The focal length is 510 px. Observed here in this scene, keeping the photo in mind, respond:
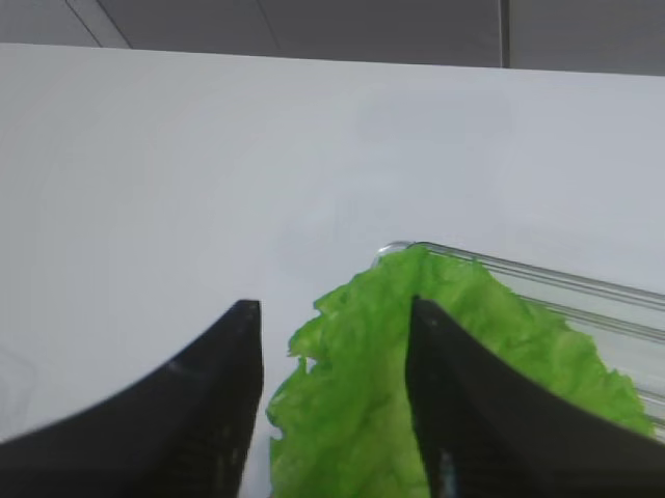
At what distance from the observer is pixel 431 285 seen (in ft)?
0.557

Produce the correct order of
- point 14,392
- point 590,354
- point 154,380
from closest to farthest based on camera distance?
point 154,380
point 590,354
point 14,392

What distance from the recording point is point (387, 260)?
0.524ft

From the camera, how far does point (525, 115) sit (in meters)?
0.301

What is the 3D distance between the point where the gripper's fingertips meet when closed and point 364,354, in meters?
0.030

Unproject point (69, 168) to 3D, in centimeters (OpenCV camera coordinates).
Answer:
(-21.1, -5.1, 40.5)

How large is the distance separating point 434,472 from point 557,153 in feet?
0.756

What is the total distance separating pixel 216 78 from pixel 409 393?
35.9cm

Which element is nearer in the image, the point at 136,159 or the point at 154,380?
the point at 154,380

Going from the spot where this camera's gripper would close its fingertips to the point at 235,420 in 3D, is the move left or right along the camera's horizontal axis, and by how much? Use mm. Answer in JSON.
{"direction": "left", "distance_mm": 19}

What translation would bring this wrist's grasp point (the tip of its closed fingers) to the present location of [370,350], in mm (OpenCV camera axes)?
(11, 2, 30)

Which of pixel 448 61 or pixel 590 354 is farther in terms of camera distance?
pixel 448 61

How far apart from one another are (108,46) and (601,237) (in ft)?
3.458

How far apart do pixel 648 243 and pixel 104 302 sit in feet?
0.994

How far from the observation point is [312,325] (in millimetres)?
151

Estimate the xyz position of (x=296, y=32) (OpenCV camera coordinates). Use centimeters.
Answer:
(-6.1, -31.7, 80.4)

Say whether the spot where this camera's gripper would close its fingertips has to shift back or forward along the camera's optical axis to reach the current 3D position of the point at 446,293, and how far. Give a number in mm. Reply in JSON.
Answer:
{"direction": "forward", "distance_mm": 52}

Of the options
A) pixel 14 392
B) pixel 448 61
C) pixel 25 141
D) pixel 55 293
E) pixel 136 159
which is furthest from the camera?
pixel 448 61

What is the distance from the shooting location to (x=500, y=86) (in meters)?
0.320

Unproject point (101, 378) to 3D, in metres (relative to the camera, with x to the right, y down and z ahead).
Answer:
(-0.131, 0.081, 0.287)

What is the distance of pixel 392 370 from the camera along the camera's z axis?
0.520 ft

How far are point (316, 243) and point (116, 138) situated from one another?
8.47 inches

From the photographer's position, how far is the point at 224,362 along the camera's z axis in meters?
0.088

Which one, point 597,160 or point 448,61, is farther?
point 448,61

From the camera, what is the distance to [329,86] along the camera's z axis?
1.207 feet

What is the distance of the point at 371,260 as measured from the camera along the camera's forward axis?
0.278m

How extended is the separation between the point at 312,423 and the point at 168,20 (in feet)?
3.166
